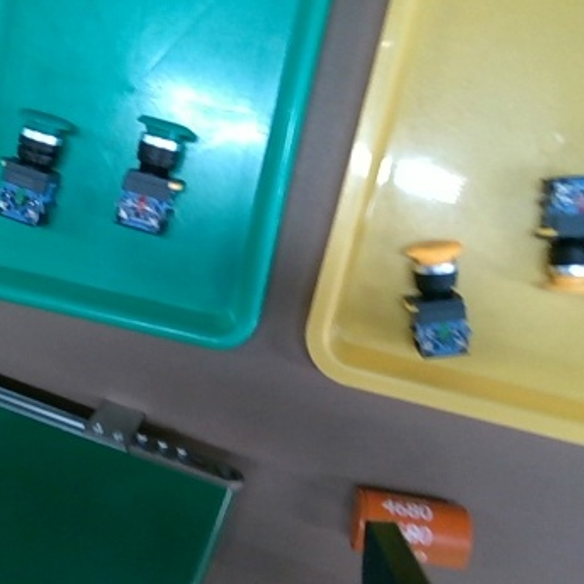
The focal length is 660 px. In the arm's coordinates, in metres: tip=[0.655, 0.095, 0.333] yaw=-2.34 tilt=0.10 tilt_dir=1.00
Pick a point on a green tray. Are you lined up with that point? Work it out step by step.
Green tray: at (116, 5)
Going straight down, the gripper lands at: (244, 322)
Gap right in the image ≈ -0.092 m
Gap up in the image ≈ 0.224 m
Image right, in the arm's axes = (cos(yaw), sin(yaw)) = (cos(-2.34), sin(-2.34)) = (-0.696, -0.718)
Image up, in the arm's axes = (-sin(yaw), cos(yaw)) = (0.718, -0.696)
Move = gap right × image right + gap up × image up = -0.092 × (-0.696, -0.718) + 0.224 × (0.718, -0.696) = (0.225, -0.090) m
Target = tip + move = (0.655, 0.095) + (0.225, -0.090) = (0.880, 0.005) m
Length of the move = √(0.225² + (-0.090)²) = 0.242 m
Lined up (within 0.02 m)? 0.242 ≥ 0.02, so no
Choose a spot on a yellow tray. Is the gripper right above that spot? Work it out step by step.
Yellow tray: at (564, 39)
Going straight down, the gripper lands at: (244, 322)
Gap right in the image ≈ 0.215 m
Gap up in the image ≈ 0.192 m
Image right, in the arm's axes = (cos(yaw), sin(yaw)) = (cos(-2.34), sin(-2.34)) = (-0.696, -0.718)
Image up, in the arm's axes = (-sin(yaw), cos(yaw)) = (0.718, -0.696)
Move = gap right × image right + gap up × image up = 0.215 × (-0.696, -0.718) + 0.192 × (0.718, -0.696) = (-0.012, -0.288) m
Target = tip + move = (0.655, 0.095) + (-0.012, -0.288) = (0.643, -0.193) m
Length of the move = √((-0.012)² + (-0.288)²) = 0.288 m
Lined up (within 0.02 m)? 0.288 ≥ 0.02, so no
